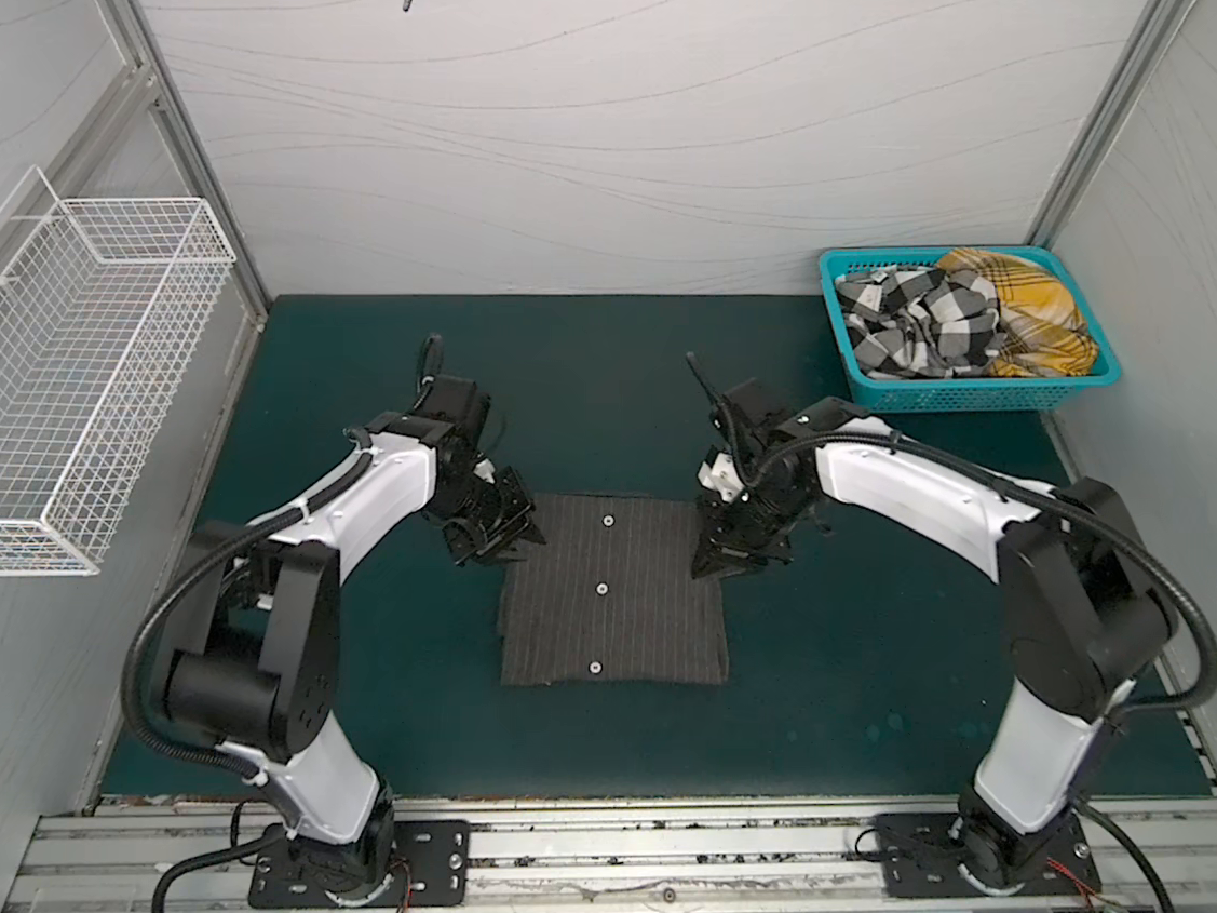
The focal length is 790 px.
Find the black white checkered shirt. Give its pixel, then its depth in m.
(904, 320), 1.120 m
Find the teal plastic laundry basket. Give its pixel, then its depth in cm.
(1019, 395), 105.9 cm
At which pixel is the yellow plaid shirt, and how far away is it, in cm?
(1044, 335), 105.5 cm
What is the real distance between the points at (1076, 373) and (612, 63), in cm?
72.0
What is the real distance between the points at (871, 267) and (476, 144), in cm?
60.1
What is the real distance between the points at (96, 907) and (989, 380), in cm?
116.2
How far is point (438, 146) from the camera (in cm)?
106.7
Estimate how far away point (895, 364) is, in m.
1.080
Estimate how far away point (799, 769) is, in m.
0.819
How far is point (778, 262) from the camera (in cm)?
122.9
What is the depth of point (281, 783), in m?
0.540
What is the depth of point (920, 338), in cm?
109.2
